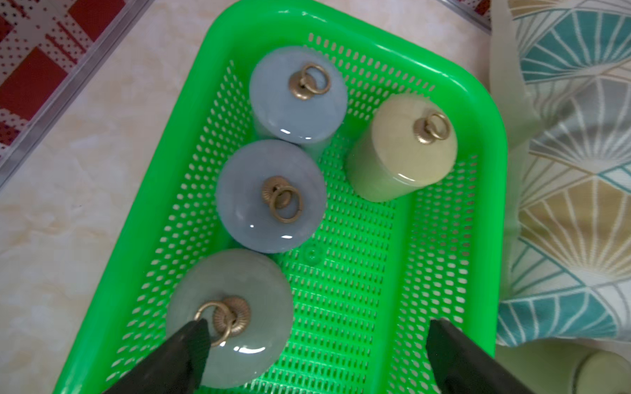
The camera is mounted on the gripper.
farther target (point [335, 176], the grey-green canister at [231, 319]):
Point [335, 176]
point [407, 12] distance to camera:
348 mm
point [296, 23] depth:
202 mm
